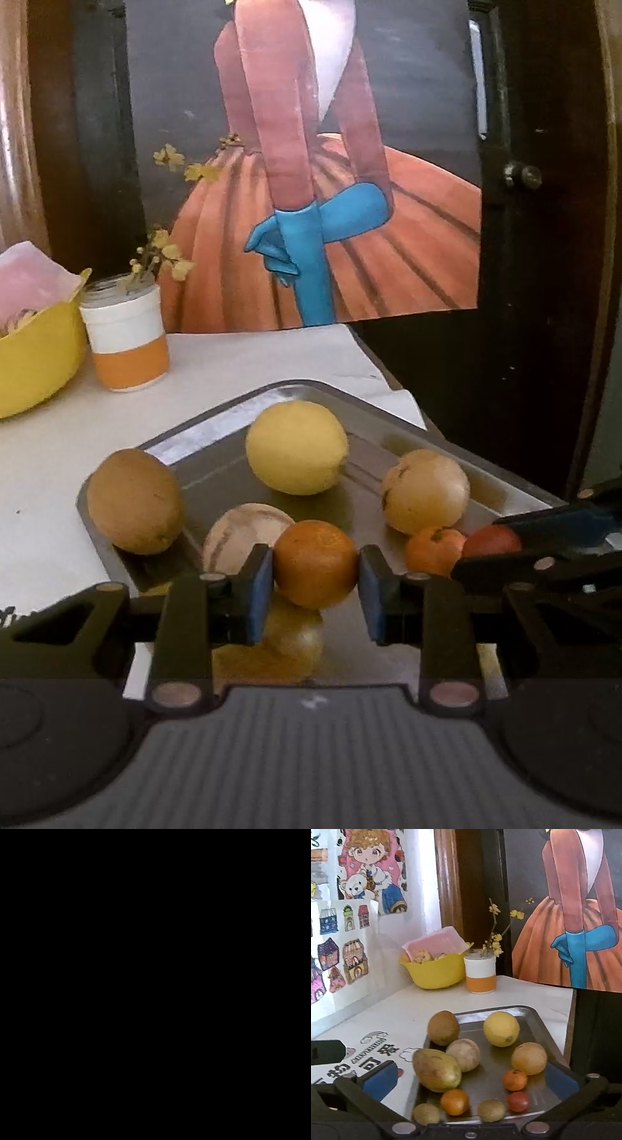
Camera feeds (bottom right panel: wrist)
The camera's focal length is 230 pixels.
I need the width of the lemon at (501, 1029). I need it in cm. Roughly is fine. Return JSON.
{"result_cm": 6}
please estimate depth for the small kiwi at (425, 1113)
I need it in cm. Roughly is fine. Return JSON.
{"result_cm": 23}
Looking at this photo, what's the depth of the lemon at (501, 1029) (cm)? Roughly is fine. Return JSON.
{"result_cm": 34}
